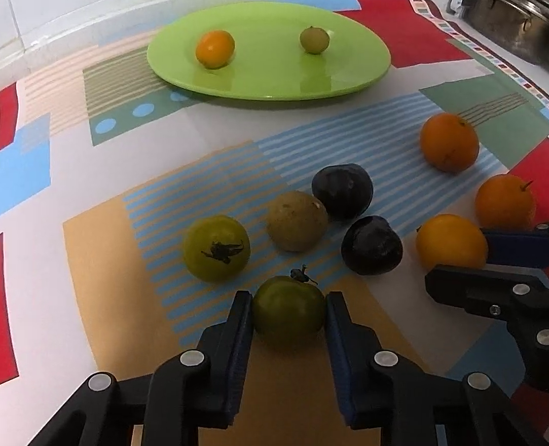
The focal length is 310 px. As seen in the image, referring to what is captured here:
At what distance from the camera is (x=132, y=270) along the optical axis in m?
0.138

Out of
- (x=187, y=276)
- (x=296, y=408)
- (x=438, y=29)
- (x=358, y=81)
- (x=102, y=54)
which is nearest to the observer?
(x=296, y=408)

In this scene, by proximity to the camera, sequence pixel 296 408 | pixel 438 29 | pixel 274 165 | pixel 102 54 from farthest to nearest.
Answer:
pixel 438 29 > pixel 102 54 > pixel 274 165 > pixel 296 408

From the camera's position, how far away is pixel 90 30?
0.238 metres

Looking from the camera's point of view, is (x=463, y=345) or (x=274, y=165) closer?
(x=463, y=345)

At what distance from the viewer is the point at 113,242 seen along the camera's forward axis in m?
0.146

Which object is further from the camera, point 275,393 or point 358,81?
point 358,81

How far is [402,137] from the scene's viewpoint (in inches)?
7.89

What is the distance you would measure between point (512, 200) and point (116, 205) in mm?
221

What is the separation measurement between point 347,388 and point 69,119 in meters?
0.260

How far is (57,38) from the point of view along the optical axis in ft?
0.728

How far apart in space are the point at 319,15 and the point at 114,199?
288 mm

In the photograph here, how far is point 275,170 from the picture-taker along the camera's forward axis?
0.176 metres

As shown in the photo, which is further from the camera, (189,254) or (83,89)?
(83,89)

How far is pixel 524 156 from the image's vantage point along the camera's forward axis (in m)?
0.205

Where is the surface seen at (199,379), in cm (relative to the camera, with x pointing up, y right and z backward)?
(-4.1, -2.0, -7.3)

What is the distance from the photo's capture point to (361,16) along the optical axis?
0.338 metres

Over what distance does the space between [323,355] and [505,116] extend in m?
0.292

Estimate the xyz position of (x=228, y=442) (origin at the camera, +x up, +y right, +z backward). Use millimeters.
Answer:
(-86, -19, -99)

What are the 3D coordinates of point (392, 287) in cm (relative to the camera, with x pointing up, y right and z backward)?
(-3.1, 5.6, -13.9)

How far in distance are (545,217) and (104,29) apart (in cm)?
44.1

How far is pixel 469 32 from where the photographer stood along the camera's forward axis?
399 mm

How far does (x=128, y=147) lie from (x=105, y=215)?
0.053m
